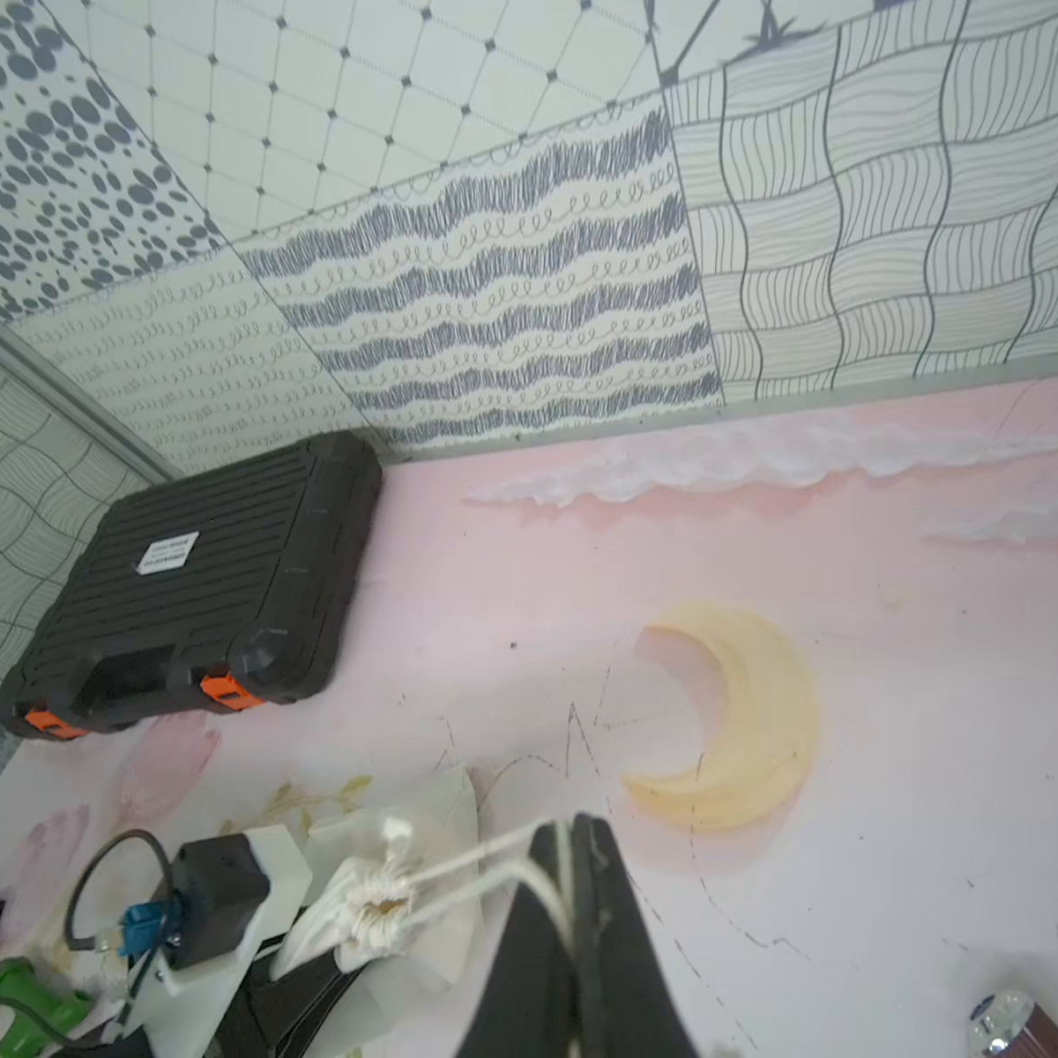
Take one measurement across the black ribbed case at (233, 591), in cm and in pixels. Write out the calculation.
Physical size ≈ 37.7 cm
Edges: (18, 659), (365, 550)
Apparent size = √((365 - 18)² + (659 - 550)²) = 364 px
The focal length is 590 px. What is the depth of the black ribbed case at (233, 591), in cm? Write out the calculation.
Distance from the camera = focal length · physical size / apparent size = 590 · 37.7 / 364 = 61.1 cm
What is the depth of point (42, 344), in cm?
72.1
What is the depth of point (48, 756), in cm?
63.8
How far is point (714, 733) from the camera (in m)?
0.407
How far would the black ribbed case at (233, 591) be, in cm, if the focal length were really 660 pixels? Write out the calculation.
Distance from the camera = focal length · physical size / apparent size = 660 · 37.7 / 364 = 68.4 cm
